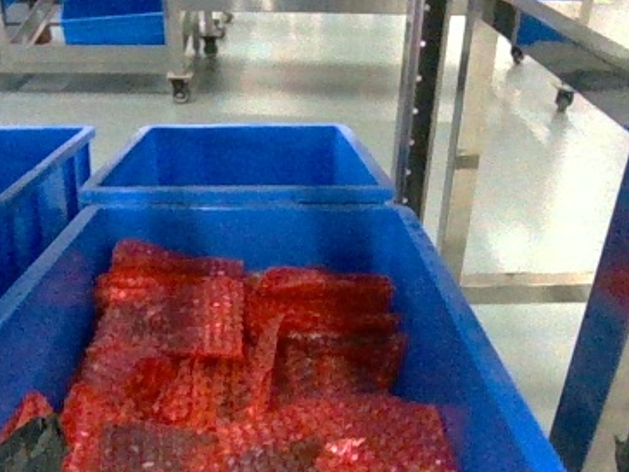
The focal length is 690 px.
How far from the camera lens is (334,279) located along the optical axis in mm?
682

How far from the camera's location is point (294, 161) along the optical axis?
1207 millimetres

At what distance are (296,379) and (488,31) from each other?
58.3 centimetres

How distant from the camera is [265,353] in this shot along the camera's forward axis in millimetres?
585

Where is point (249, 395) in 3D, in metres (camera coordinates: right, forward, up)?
(-0.052, 0.540, -0.126)

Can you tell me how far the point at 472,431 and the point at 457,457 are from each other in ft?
0.12

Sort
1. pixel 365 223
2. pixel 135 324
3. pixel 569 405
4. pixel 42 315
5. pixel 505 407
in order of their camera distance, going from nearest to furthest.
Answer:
pixel 505 407 < pixel 569 405 < pixel 42 315 < pixel 135 324 < pixel 365 223

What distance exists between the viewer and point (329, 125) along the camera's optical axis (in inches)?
47.14

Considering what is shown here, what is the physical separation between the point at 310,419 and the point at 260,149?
0.78m

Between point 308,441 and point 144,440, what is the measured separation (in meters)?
0.11

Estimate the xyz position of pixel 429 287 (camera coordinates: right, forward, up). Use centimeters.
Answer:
(9.5, 58.0, -4.4)

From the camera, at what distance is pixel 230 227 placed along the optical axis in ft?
2.47

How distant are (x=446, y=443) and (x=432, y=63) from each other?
639mm

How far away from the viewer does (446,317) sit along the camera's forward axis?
0.51 metres

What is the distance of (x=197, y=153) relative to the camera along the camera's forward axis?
3.901 ft

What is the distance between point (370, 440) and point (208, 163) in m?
0.82

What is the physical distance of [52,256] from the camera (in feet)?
1.93

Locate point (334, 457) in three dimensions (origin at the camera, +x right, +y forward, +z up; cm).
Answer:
(1.3, 44.5, -14.5)

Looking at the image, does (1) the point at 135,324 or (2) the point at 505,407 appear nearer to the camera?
(2) the point at 505,407

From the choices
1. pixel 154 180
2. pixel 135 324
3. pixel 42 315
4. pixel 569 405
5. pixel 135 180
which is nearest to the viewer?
pixel 569 405

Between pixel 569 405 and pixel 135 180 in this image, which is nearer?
pixel 569 405

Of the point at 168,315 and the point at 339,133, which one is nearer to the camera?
the point at 168,315

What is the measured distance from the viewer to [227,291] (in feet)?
2.19
